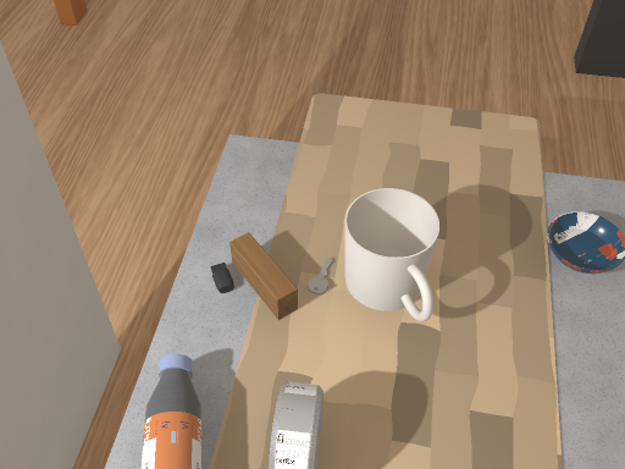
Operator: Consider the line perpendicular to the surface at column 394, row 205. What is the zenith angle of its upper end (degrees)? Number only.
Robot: 88
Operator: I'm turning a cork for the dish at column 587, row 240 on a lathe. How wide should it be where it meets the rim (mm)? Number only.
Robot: 80
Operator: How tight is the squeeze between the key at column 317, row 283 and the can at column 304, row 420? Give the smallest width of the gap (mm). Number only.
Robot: 135
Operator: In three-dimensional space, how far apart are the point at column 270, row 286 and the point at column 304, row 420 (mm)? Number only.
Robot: 174
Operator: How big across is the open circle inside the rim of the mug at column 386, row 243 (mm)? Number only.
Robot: 87
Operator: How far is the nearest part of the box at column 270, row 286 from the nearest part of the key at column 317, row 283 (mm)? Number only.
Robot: 23
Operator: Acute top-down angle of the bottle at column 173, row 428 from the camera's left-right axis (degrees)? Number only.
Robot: 85
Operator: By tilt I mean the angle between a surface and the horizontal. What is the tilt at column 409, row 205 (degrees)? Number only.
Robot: 88
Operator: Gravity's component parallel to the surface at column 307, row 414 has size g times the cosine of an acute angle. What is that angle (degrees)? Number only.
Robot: 89
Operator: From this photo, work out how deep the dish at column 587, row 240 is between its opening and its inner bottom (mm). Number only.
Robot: 17
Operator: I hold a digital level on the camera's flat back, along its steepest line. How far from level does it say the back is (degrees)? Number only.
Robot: 41
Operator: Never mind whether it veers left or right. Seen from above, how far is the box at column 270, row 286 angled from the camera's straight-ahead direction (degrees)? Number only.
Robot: 36
